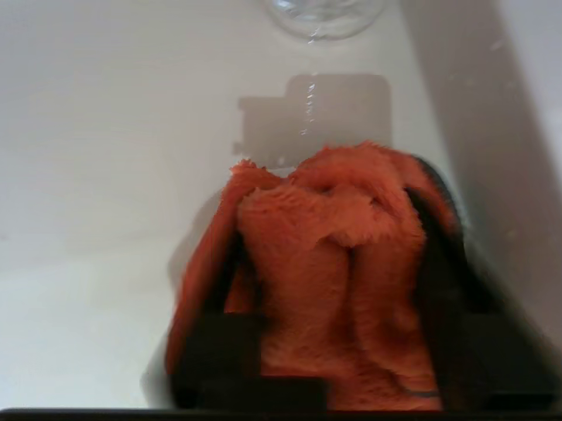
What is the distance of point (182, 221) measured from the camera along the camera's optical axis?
183 mm

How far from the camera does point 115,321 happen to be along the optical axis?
17.4 cm

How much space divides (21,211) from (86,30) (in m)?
0.101

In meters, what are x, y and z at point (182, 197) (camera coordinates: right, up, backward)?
(-0.047, 0.006, -0.185)

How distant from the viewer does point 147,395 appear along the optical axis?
0.166 m

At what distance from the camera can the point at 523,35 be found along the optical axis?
0.478ft

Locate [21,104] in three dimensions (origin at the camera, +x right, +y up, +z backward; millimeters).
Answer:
(-132, 54, -200)

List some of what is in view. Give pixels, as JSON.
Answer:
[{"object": "towel", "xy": [327, 264]}]

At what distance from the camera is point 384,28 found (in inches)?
7.18

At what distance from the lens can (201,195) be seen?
185 mm

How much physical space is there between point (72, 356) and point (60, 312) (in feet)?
0.067

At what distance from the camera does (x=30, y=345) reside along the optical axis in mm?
173

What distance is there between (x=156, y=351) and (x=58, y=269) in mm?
60

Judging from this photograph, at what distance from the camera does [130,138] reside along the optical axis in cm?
19.3

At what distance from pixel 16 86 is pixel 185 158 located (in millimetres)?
98
